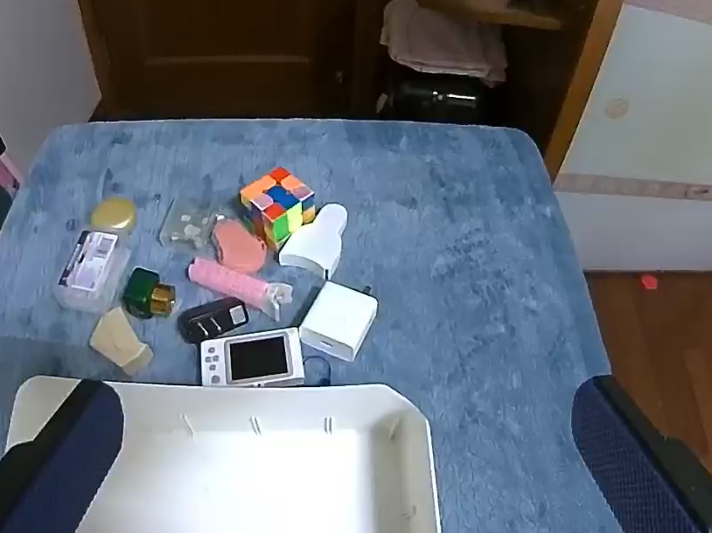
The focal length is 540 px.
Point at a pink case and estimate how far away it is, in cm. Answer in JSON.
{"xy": [229, 280], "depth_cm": 50.1}
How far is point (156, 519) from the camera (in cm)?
36.8
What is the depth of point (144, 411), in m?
0.39
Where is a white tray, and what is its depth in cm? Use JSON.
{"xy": [433, 526], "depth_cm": 30.8}
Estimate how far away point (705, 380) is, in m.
1.16
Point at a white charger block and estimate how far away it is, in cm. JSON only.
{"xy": [338, 320], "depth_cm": 47.0}
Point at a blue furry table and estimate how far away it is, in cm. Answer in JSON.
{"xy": [499, 308], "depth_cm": 51.3}
